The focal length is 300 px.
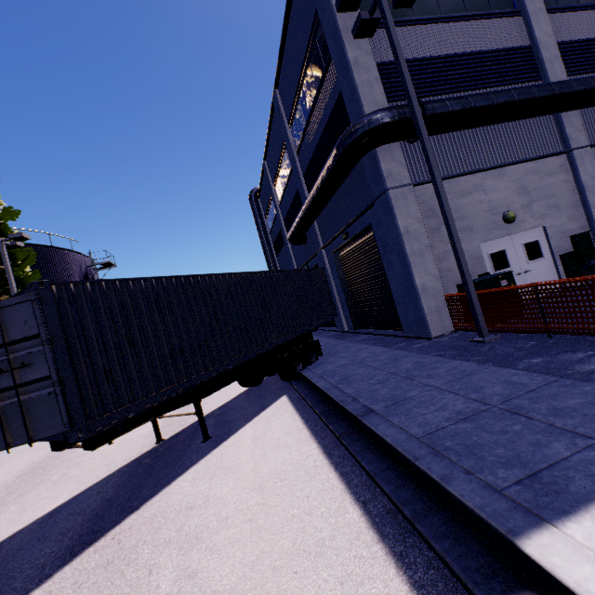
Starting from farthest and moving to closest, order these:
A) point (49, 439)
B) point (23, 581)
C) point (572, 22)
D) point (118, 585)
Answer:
1. point (572, 22)
2. point (49, 439)
3. point (23, 581)
4. point (118, 585)

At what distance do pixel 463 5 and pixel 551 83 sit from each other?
4794mm

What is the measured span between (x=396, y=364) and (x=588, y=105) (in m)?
12.0

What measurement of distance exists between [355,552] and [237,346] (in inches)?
216

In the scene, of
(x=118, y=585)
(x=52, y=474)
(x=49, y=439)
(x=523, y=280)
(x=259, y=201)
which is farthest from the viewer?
(x=259, y=201)

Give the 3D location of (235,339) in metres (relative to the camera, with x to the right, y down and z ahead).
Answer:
(-1.61, 1.10, 7.74)

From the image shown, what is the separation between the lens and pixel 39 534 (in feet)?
15.6

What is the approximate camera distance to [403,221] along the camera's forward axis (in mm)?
9734

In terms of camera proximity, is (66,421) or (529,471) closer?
(529,471)

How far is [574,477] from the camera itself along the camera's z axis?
8.50 feet

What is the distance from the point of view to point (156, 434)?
710 centimetres

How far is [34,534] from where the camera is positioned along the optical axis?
480 centimetres

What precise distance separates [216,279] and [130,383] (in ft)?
10.8

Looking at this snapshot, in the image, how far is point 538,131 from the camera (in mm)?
11414

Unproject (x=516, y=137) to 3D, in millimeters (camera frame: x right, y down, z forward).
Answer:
(8233, -6031, 11188)

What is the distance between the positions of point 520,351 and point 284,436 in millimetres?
5263

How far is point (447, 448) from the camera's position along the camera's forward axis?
11.5 feet

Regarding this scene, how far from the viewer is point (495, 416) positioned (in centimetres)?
387

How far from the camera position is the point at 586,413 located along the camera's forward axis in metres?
3.42

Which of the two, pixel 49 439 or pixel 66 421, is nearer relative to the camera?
pixel 66 421

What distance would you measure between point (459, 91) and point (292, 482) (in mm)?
13518

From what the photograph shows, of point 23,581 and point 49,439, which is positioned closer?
point 23,581

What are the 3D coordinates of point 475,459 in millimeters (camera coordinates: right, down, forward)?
(1898, 1730, 3172)
